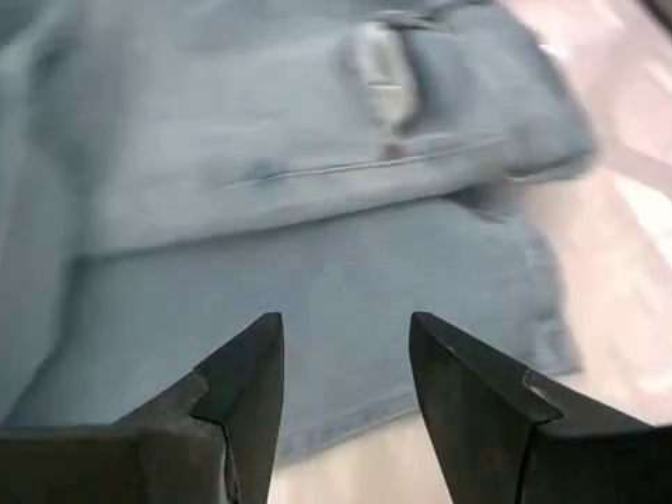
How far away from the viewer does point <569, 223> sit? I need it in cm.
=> ~30.8 cm
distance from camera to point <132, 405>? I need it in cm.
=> ~23.2 cm
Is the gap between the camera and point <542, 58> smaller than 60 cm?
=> Yes
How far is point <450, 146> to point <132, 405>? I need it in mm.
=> ~221 mm
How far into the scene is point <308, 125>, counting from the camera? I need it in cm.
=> ~26.5 cm
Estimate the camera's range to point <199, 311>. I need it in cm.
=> ~26.2 cm
